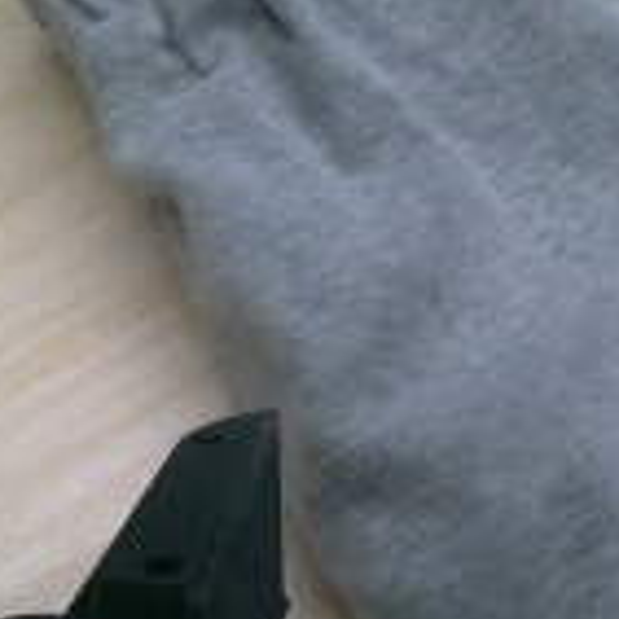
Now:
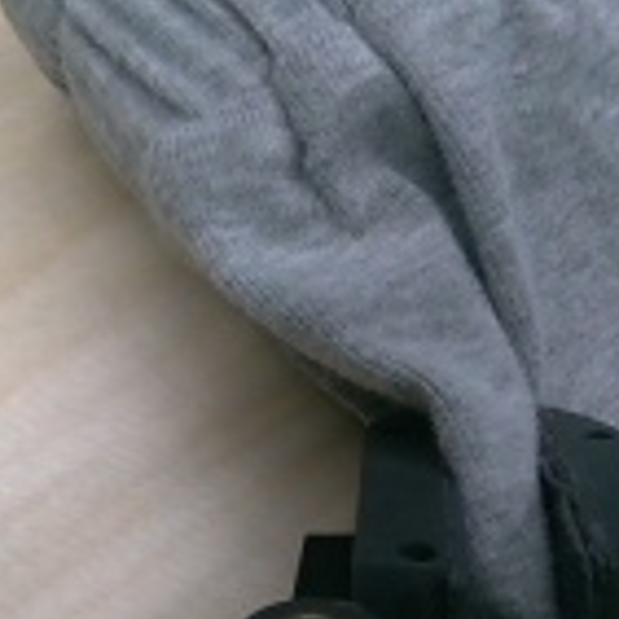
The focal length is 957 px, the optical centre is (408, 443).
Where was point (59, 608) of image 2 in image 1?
[86, 371]
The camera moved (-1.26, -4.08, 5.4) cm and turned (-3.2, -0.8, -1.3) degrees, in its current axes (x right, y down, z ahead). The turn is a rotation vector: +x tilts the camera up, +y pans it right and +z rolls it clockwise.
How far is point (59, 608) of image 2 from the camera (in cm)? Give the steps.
Same point in image 1: (86, 371)
Lens distortion: small
Corrected for the turn = (86, 371) rotated by (3.2, 0.8, 1.3) degrees = (101, 310)
Shift in y = 310 − 608 = -298 px
Pixels from centre = 310 − 443 = -133 px
Depth = (focal length × move down − pixels from centre × move ahead) ÷ shift = (957 × (-4.08) − (-133) × 5.4) ÷ (-298) = (-3904.56 − (-718.2)) ÷ (-298) = -3186.36 ÷ (-298) = 10.7 cm
